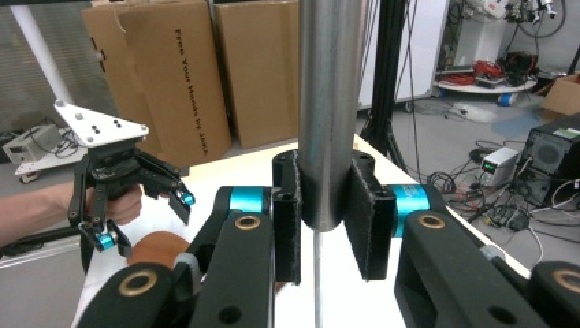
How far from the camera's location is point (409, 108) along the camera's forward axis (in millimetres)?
2485

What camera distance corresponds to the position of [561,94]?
80.10 inches

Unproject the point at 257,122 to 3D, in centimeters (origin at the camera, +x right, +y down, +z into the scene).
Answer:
(-21.4, -27.5, 198.3)

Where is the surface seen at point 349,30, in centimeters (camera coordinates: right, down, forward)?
(1.5, -3.3, 7.3)

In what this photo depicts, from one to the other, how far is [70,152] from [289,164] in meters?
2.422

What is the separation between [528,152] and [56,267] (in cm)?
217.9

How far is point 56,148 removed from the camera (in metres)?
2.062

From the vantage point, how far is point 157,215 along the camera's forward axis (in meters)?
0.540

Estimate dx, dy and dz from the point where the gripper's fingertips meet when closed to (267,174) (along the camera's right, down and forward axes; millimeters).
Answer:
(-57, 14, 515)

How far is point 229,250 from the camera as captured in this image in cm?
6.0

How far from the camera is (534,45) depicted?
8.965ft

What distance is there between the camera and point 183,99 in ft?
5.060

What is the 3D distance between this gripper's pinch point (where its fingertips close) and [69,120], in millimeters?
304

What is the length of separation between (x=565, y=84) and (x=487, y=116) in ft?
1.563

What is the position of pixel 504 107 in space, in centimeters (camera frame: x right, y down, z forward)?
(176.1, -46.3, 242.3)

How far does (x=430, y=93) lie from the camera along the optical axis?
8.305 ft

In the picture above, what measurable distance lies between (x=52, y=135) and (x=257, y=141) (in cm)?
144.3

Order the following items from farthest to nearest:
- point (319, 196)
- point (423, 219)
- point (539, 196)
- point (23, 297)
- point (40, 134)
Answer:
point (40, 134) → point (539, 196) → point (23, 297) → point (319, 196) → point (423, 219)

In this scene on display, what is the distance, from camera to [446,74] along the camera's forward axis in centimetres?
262.1

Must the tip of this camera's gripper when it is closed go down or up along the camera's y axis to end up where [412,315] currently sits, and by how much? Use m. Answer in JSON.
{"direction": "down", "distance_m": 0.028}

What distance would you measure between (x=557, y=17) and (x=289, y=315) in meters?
3.469

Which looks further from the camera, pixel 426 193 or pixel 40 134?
pixel 40 134

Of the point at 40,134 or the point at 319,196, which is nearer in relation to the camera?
the point at 319,196

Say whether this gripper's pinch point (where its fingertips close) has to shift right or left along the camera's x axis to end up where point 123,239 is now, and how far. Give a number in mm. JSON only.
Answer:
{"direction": "left", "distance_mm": 176}

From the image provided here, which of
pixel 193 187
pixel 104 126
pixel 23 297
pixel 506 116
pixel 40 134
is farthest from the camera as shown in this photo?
pixel 506 116

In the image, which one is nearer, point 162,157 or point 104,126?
point 104,126

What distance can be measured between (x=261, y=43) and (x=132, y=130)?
158.3 cm
